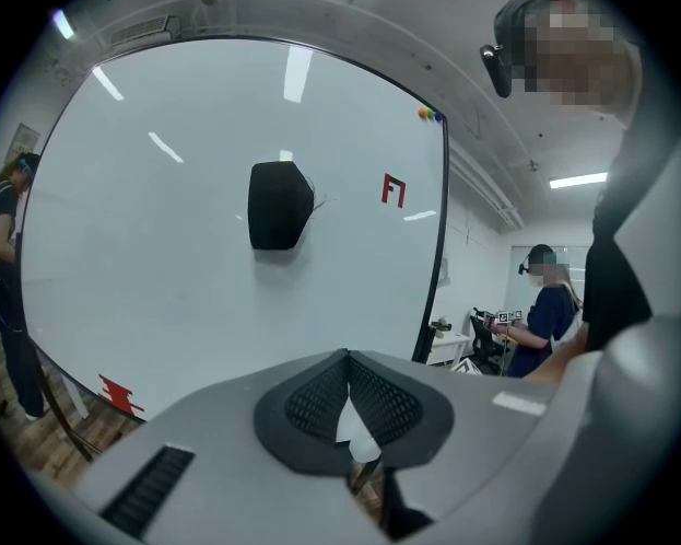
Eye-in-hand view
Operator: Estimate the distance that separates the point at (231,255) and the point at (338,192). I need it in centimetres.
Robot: about 18.8 cm
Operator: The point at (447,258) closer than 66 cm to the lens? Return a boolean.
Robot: true
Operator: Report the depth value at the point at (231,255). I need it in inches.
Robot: about 8.2 in
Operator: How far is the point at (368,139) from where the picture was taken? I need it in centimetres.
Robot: about 25.5 cm
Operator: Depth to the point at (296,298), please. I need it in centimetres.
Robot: about 24.3 cm
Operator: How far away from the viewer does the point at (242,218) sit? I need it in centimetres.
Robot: about 20.7 cm
